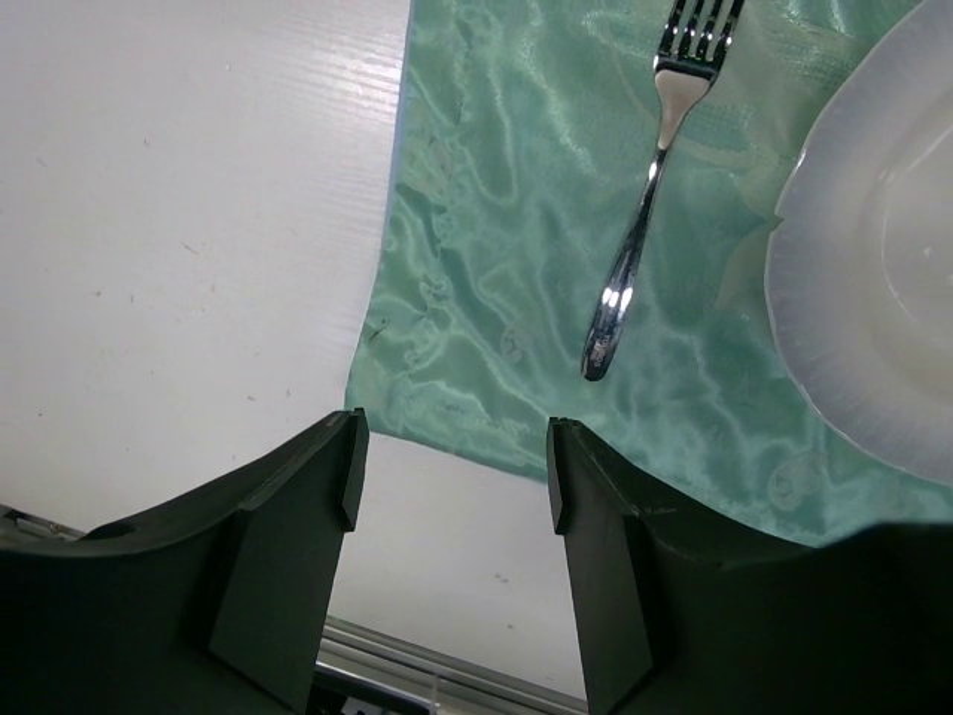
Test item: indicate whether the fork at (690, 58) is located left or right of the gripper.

right

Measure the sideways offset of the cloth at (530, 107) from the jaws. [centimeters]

right: 2.8 centimeters

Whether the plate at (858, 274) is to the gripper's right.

yep

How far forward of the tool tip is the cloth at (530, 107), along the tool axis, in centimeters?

16.2 centimeters

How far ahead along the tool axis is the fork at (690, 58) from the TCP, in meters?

0.157 meters

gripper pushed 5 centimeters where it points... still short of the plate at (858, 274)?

yep

